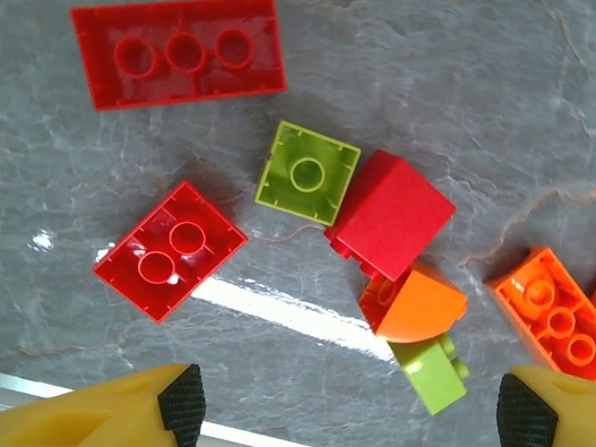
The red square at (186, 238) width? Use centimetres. Around 3.1 cm
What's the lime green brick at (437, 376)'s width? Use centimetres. Around 2.1 cm
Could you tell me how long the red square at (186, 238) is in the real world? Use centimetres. Around 4.6 cm
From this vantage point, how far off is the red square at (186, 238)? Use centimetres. Around 16.7 cm
